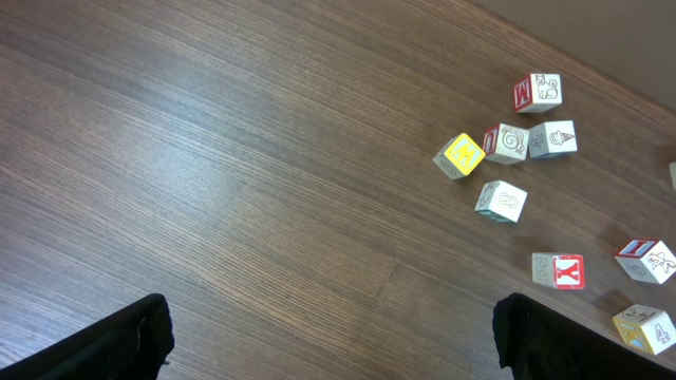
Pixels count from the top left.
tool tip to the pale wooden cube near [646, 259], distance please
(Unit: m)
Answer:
Approximately 0.366 m.
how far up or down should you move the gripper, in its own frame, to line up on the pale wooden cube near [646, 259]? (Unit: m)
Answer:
0.125 m down.
